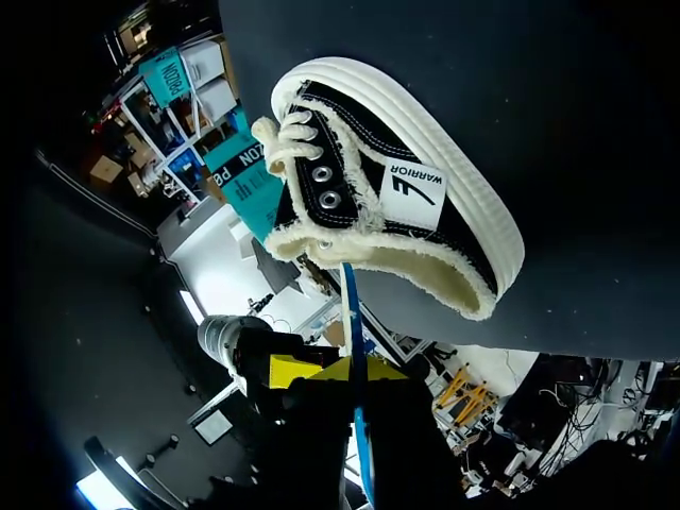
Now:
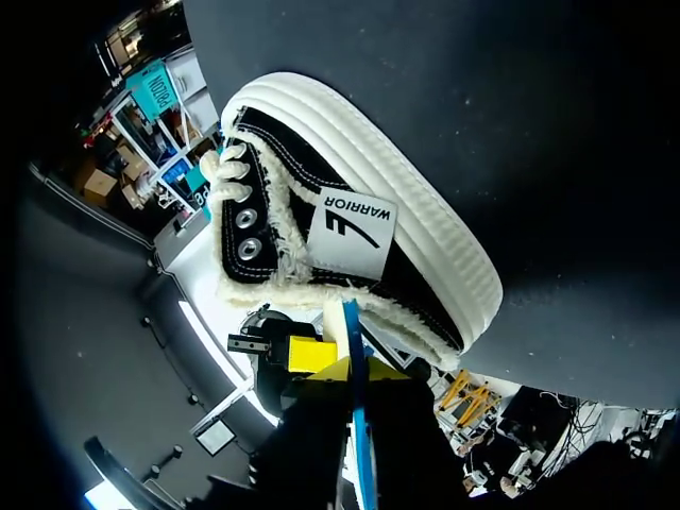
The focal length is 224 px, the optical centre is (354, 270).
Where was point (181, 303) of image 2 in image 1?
[182, 292]
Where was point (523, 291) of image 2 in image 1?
[541, 249]
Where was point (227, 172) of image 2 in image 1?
[294, 134]
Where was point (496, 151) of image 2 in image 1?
[523, 136]
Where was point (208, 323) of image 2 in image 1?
[208, 313]
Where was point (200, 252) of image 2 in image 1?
[203, 242]
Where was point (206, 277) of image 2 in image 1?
[209, 267]
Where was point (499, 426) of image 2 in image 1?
[498, 423]
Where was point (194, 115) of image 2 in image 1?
[207, 103]
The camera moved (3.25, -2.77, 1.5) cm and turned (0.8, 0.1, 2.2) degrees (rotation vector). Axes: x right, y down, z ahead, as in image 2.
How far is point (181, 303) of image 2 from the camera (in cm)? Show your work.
In image 1: (182, 292)
Lens distortion: too large to triangulate
Depth by eye ≈ 275.5 cm
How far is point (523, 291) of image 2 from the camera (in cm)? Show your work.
In image 1: (541, 249)
Lens distortion: too large to triangulate
Depth by eye ≈ 9.2 cm
